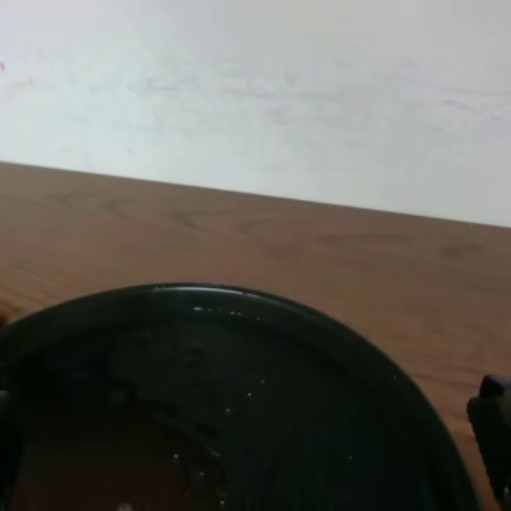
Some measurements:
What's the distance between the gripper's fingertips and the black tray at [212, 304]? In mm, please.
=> 308
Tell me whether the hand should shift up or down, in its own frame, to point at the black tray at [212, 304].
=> down
